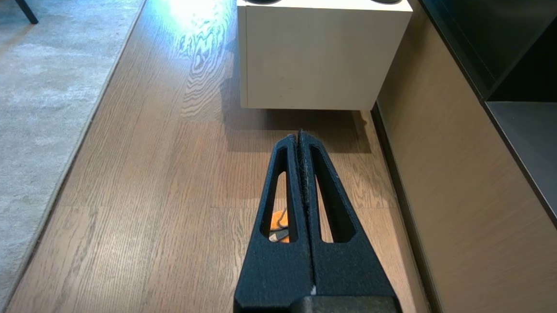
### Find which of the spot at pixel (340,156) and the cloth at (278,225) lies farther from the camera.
spot at pixel (340,156)

